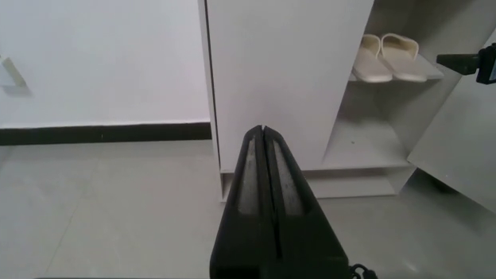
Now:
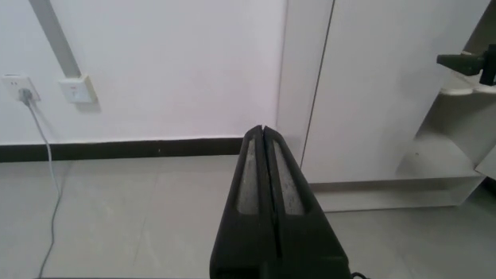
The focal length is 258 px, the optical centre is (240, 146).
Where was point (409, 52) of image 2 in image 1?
[300, 32]
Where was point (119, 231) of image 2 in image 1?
[46, 217]
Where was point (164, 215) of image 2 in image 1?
[94, 201]
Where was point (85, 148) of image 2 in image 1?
[22, 133]
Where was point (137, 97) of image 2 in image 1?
[64, 81]
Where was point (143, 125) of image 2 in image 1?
[77, 110]
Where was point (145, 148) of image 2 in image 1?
[83, 133]
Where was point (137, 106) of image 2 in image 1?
[66, 91]
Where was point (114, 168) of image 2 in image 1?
[52, 154]
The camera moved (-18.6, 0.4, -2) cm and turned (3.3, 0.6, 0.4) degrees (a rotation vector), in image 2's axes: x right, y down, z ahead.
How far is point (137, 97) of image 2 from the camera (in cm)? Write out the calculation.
Match in image 1: (64, 81)
Lens distortion: small
With the camera's turn undone = (64, 81) rotated by (-3.3, -0.6, -0.4) degrees = (62, 97)
Shift in x = 62 - 137 = -75 px
Pixels from centre = 62 - 240 = -178 px
Depth = (focal length * move right - pixels from centre * move ahead) / shift = (258 * (-18.6) - (-178) * (-2)) / (-75) = (-4798.8 - 356) / (-75) = -5154.8 / (-75) = 68.7 cm
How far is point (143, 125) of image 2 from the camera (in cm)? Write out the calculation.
Match in image 1: (77, 110)
Lens distortion: small
With the camera's turn undone = (77, 110) rotated by (-3.3, -0.6, -0.4) degrees = (74, 126)
Shift in x = 74 - 143 = -69 px
Pixels from centre = 74 - 240 = -166 px
Depth = (focal length * move right - pixels from centre * move ahead) / shift = (258 * (-18.6) - (-166) * (-2)) / (-69) = (-4798.8 - 332) / (-69) = -5130.8 / (-69) = 74.4 cm
